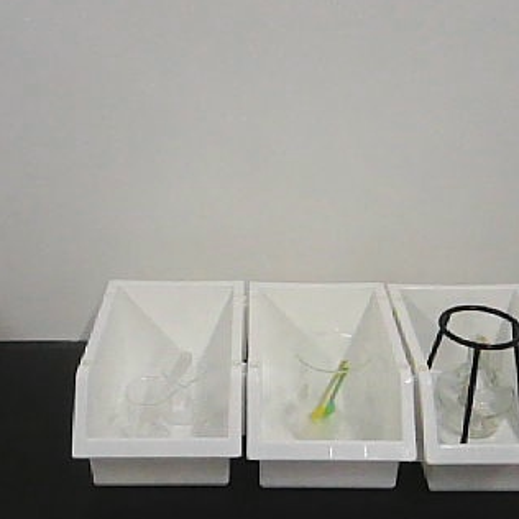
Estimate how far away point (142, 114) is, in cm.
89.9
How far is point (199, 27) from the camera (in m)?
0.860
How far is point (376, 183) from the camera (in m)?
0.927
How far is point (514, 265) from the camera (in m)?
0.972
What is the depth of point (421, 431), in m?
0.738
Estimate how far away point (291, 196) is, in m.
0.938
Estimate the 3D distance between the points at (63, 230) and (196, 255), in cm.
15.9
